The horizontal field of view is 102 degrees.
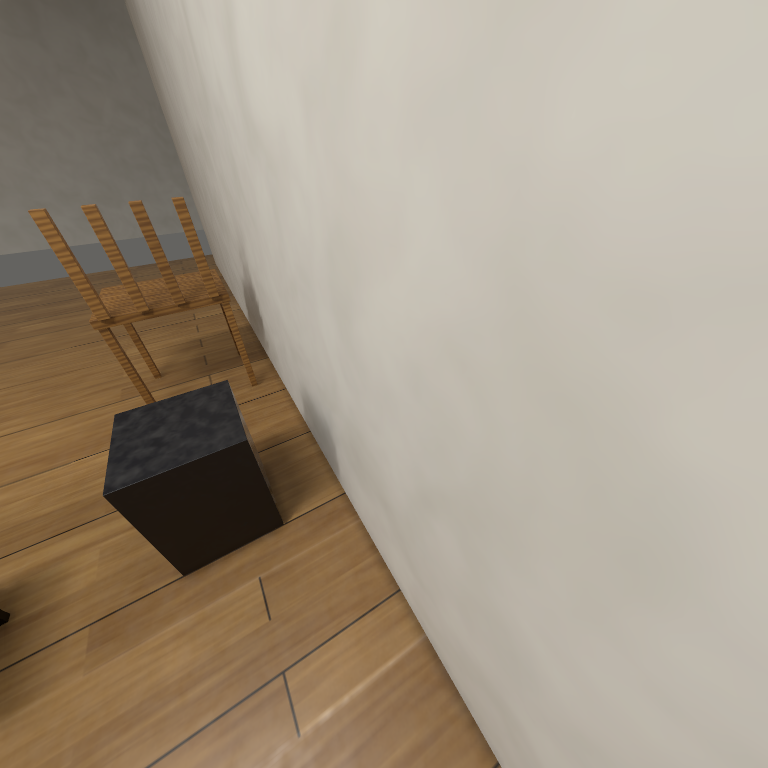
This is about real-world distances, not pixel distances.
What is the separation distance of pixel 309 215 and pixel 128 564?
151.6 cm

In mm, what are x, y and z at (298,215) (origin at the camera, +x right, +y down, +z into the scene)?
(-208, -410, 756)

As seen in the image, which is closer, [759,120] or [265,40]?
[759,120]

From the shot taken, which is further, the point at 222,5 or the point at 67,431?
the point at 67,431

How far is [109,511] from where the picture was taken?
144.7 cm

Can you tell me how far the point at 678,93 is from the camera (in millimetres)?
167

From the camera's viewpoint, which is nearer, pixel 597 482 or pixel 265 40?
pixel 597 482

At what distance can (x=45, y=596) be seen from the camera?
1.174 meters

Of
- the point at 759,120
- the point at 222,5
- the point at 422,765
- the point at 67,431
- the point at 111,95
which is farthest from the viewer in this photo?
the point at 111,95

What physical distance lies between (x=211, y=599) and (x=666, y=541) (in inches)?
55.86

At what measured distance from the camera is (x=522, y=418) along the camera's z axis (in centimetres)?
34.4

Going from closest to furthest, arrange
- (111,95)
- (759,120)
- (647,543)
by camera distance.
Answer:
(759,120) < (647,543) < (111,95)

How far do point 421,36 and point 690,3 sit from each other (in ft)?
0.749

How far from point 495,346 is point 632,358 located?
0.130m

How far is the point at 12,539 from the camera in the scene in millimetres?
1354

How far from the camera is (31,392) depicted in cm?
219.8

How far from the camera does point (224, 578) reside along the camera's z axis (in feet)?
3.958

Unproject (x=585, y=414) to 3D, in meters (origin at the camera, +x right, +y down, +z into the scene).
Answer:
(0.180, 0.027, 0.277)

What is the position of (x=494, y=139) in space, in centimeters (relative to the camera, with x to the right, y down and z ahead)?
(9.4, -20.8, 26.5)

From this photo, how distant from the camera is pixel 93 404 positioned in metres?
2.073

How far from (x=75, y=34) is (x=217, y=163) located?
6.429 m

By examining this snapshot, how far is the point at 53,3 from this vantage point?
14.511ft

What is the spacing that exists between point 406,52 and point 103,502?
79.22 inches
